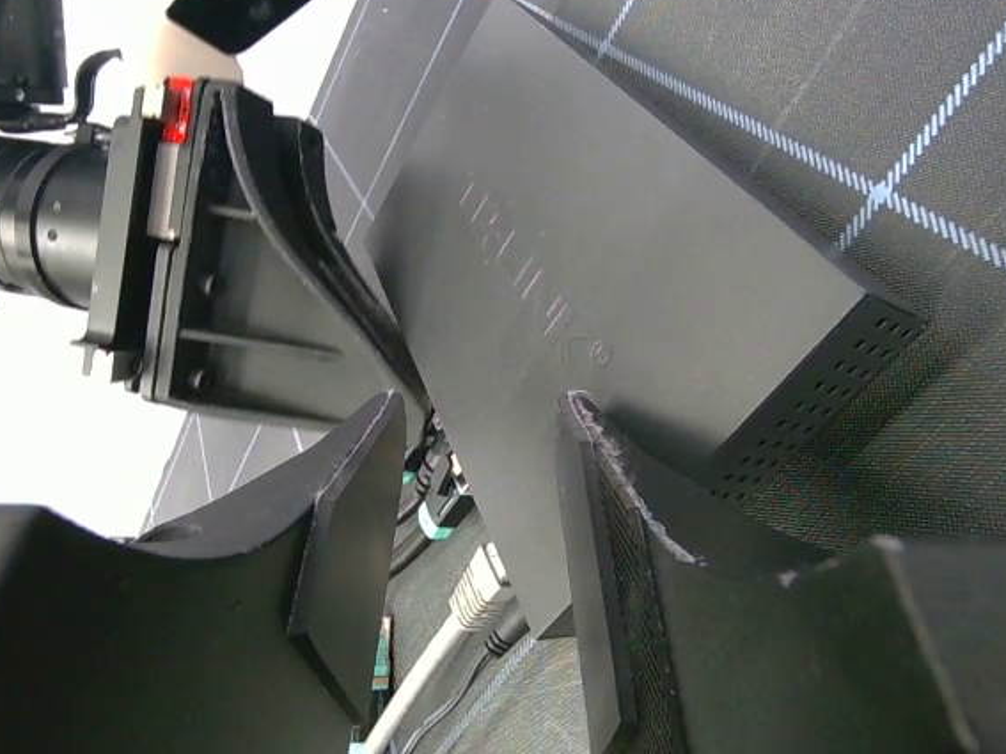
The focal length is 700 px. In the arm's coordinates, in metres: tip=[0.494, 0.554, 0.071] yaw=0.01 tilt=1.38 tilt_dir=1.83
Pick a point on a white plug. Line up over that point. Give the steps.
White plug: pixel (479, 586)
Where the gripper would land: (542, 425)
Offset right in the picture ~ -0.035 m
Offset up in the picture ~ -0.035 m
Picture right, in the arm's axes = (cos(yaw), sin(yaw)) = (cos(0.01), sin(0.01)) = (1.000, 0.010)
Picture up, in the arm's axes = (-sin(yaw), cos(yaw)) = (-0.010, 1.000)
Move = offset right * picture right + offset up * picture up = -0.035 * (1.000, 0.010) + (-0.035) * (-0.010, 1.000) = (-0.035, -0.035) m
New position = tip + move = (0.494, 0.554) + (-0.035, -0.035) = (0.459, 0.519) m
Distance to move = sqrt((-0.035)**2 + (-0.035)**2) = 0.049 m
Lined up to begin with (within 0.02 m)? 0.049 >= 0.02, so no
